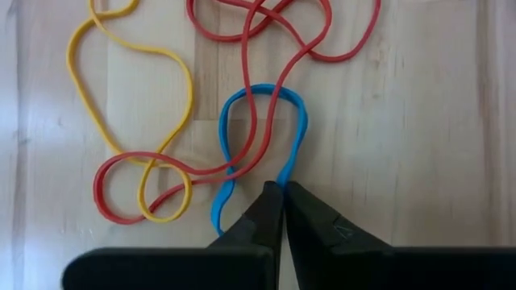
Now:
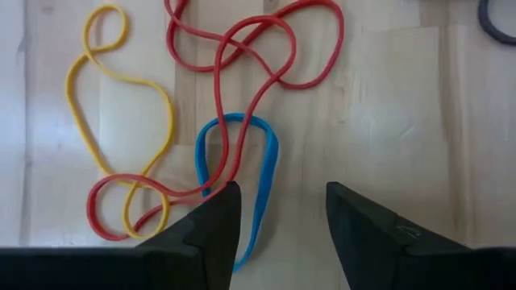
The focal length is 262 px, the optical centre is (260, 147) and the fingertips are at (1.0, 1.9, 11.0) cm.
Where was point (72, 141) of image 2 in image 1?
[75, 117]
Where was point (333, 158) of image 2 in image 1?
[366, 134]
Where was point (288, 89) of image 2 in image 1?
[320, 61]
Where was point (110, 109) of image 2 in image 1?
[120, 81]
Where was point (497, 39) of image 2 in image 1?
out of view
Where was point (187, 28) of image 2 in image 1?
out of view
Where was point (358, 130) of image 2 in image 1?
[393, 106]
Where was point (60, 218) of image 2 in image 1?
[62, 202]
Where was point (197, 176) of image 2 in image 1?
[221, 154]
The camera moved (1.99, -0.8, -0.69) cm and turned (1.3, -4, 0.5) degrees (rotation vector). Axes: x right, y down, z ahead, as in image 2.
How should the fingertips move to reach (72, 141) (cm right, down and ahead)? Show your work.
Same point in image 1: (75, 117)
Lens distortion: small
Without the rotation = (75, 117) rotated by (-1.3, 4, -0.5) degrees = (101, 126)
Shift in x = 101 - 72 = 29 px
Pixels from centre = 101 - 260 = -159 px
Depth = (focal length * move right - pixels from centre * move ahead) / shift = (262 * 1.99 - (-159) * (-0.69)) / 29 = (521.38 - 109.71) / 29 = 411.67 / 29 = 14.2 cm
Right of the camera = (x - centre x) * depth / focal length = (72 - 260) * 14.2 / 262 = -10.2 cm
Down from the camera = (y - centre y) * depth / focal length = (141 - 147) * 14.2 / 262 = -0.3 cm
From the fingertips = (right, down, depth) - fingertips = (-10.2, -0.3, 14.2) - (1.0, 1.9, 11.0) = (-11.2, -2.2, 3.2) cm
Is that point where the fingertips would close? no
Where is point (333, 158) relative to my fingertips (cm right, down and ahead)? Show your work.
Same point in image 1: (366, 134)
Lens distortion: small
Without the rotation = (366, 134) rotated by (-1.3, 4, -0.5) degrees = (388, 139)
Shift in x = 388 - 333 = 55 px
Pixels from centre = 388 - 260 = 128 px
Depth = (focal length * move right - pixels from centre * move ahead) / shift = (262 * 1.99 - 128 * (-0.69)) / 55 = (521.38 - (-88.32)) / 55 = 609.7 / 55 = 11.1 cm
Right of the camera = (x - centre x) * depth / focal length = (333 - 260) * 11.1 / 262 = 3.1 cm
Down from the camera = (y - centre y) * depth / focal length = (158 - 147) * 11.1 / 262 = 0.5 cm
From the fingertips = (right, down, depth) - fingertips = (3.1, 0.5, 11.1) - (1.0, 1.9, 11.0) = (2.1, -1.4, 0.1) cm
Is that point where the fingertips would close? maybe
